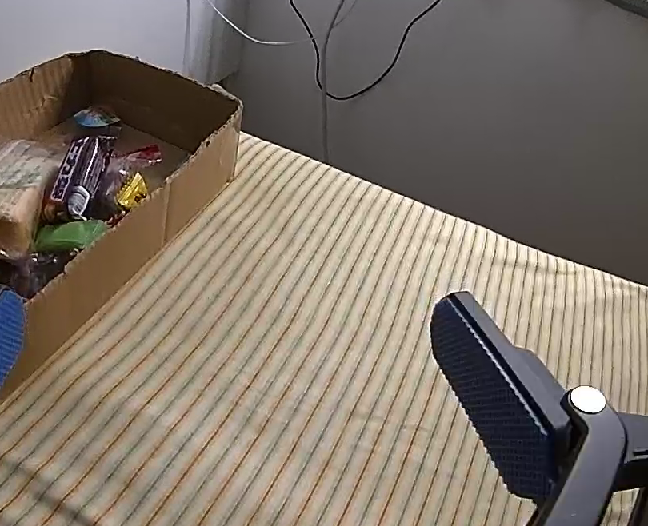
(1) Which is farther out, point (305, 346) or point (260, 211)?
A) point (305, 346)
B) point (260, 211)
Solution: B)
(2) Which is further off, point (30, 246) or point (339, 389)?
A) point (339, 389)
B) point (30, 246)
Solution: A)
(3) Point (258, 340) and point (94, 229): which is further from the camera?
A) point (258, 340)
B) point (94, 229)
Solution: A)
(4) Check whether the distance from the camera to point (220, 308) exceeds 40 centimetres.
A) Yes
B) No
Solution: B)
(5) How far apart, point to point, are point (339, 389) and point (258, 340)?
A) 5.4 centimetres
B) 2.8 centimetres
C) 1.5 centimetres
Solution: A)
